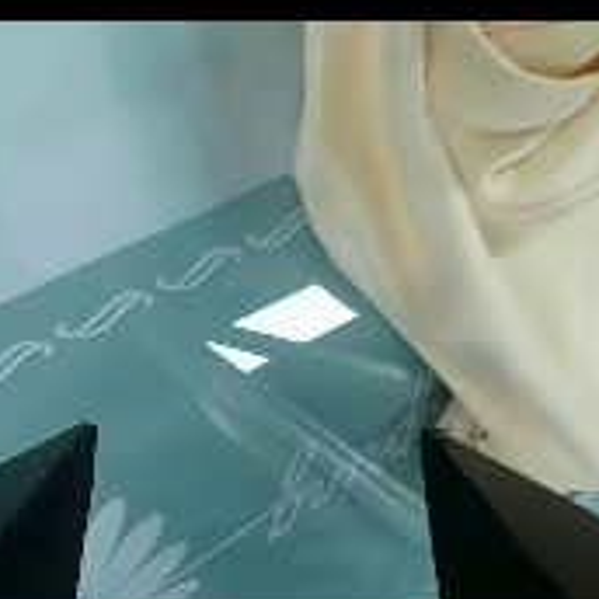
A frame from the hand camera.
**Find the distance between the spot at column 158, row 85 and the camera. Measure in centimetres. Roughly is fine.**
Looks like 25 cm.

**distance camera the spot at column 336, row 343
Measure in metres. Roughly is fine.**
I'd estimate 0.32 m.

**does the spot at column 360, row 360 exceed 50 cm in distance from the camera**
no

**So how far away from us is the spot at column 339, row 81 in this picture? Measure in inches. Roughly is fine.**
Depth: 11 in.

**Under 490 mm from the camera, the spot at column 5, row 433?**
yes

